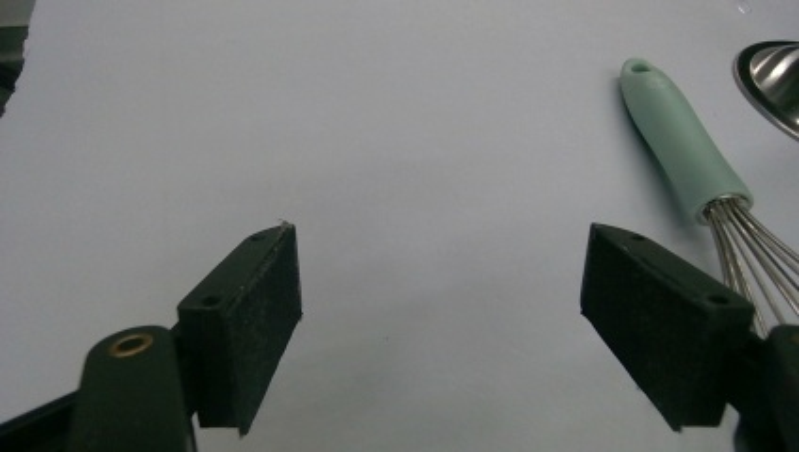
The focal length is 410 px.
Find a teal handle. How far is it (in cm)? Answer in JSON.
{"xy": [703, 177], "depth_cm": 17.3}
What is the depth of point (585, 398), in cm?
13.7
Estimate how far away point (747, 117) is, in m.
0.242
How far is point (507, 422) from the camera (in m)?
0.130
